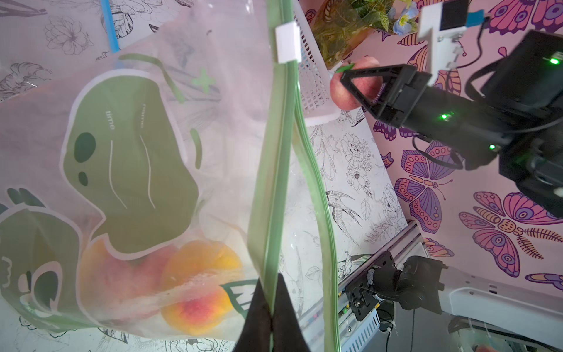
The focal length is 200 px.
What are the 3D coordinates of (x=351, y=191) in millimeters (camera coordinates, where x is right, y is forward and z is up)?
(220, 548, -48)

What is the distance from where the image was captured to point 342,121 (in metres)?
0.62

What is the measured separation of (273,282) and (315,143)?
47.5 centimetres

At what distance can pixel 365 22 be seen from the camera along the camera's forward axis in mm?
499

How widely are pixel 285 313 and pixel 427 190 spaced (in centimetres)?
72.5

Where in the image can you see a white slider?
[287, 43]

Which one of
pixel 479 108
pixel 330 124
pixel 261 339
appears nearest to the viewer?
pixel 261 339

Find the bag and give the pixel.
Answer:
[136,152]

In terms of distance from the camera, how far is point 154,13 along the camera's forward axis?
39.1 cm

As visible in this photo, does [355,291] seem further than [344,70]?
Yes

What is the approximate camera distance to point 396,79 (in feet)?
0.79

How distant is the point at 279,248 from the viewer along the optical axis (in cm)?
8.7

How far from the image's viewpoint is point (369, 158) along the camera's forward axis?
2.105 feet

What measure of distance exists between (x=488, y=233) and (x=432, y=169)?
197 mm

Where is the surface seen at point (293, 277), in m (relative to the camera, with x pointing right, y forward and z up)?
(0.042, 0.386, -0.192)

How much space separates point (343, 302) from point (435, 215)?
41.9 centimetres

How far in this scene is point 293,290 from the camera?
37.9 centimetres

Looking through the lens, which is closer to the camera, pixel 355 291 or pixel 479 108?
pixel 479 108

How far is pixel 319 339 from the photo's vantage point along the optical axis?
0.38 meters
